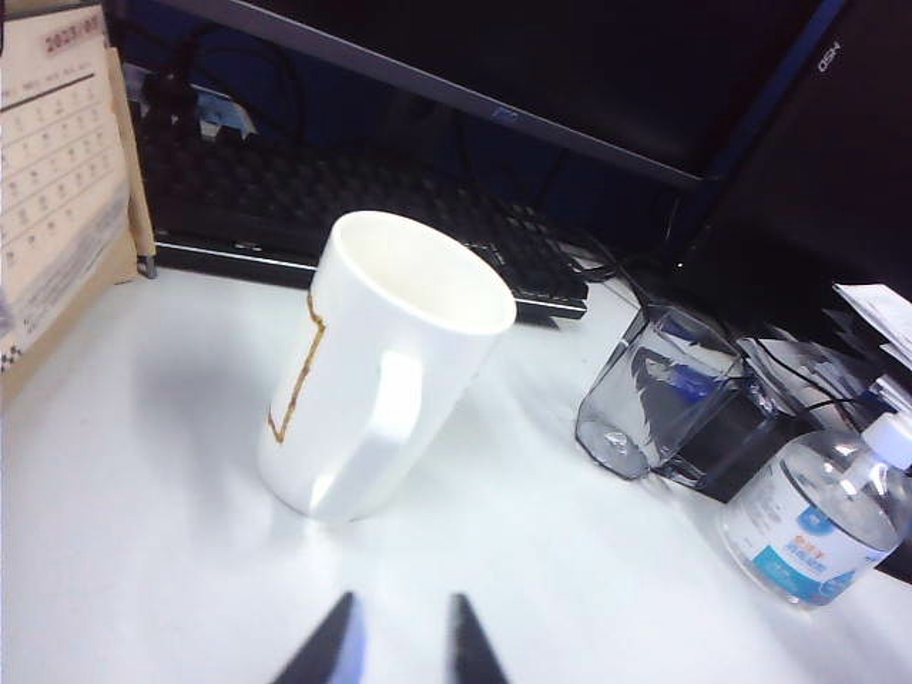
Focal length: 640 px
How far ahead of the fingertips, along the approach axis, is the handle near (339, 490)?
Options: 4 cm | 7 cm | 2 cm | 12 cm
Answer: 12 cm
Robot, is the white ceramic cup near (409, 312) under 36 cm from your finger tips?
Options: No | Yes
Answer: Yes
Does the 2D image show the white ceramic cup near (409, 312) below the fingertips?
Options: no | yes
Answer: no
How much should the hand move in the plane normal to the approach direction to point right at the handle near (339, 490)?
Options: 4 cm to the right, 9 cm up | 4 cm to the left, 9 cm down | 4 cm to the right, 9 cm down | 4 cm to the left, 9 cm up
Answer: 4 cm to the left, 9 cm down
